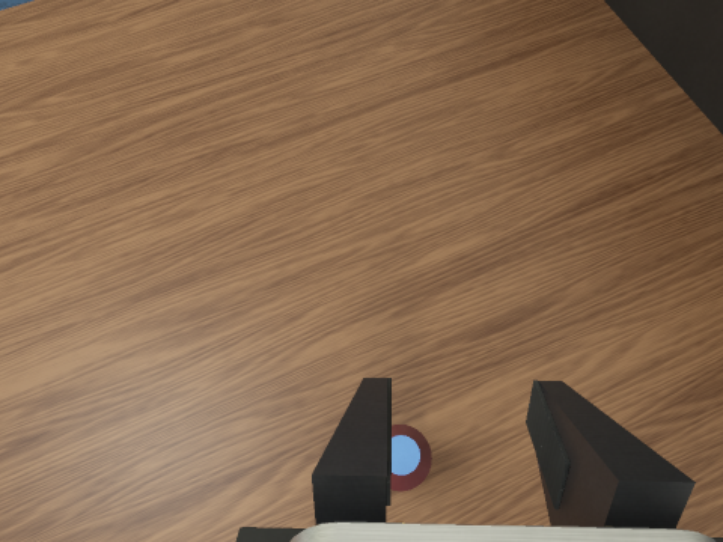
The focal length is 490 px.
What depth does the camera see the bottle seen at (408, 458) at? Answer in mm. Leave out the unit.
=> 393
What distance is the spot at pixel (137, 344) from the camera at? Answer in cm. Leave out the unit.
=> 57.0
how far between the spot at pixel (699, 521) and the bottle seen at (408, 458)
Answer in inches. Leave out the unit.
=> 12.4
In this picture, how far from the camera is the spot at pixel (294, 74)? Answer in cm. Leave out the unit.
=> 71.8
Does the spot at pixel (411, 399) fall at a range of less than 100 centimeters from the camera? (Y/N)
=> Y.
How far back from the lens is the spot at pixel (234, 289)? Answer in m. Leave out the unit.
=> 0.590
